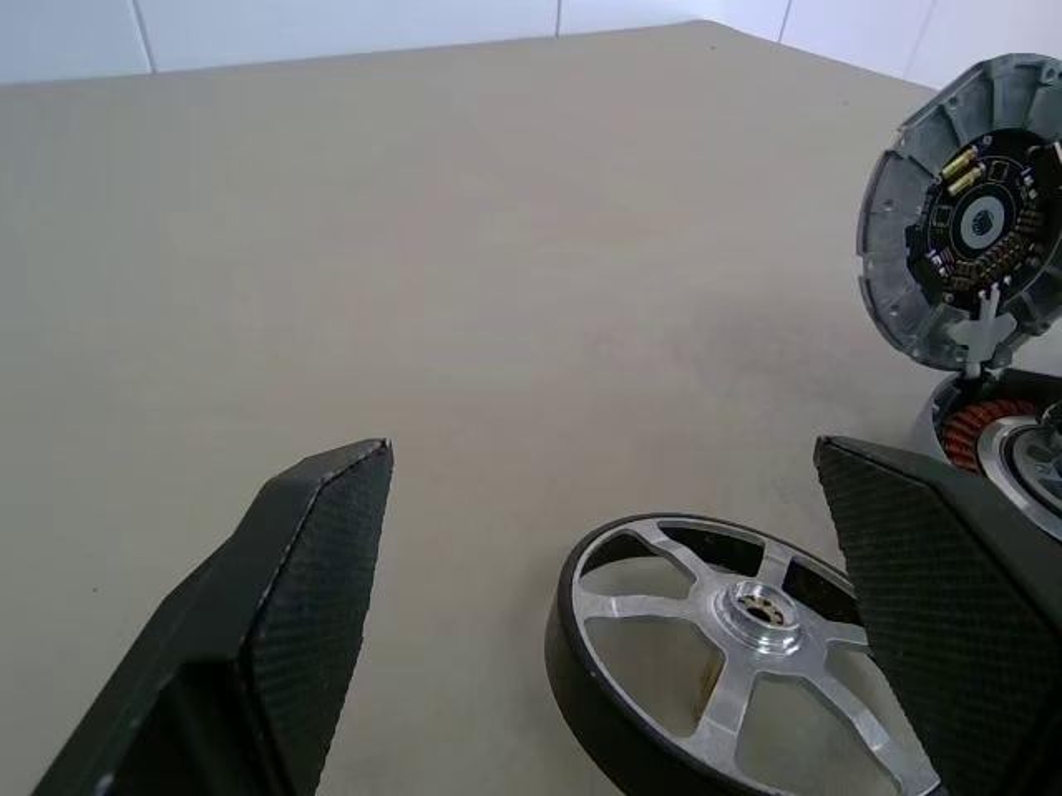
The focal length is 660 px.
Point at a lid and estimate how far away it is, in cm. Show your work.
Location: (959, 214)
Opposite edges: (959, 77), (959, 368)
Size in pixels = 368 - 77 = 291 px
True size ~ 8.0 cm
Depth = focal length * true size / size in pixels = 660 * 8.0 / 291 = 18.1 cm
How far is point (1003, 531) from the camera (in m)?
0.067
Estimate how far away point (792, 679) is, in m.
0.119
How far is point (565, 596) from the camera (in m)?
0.126
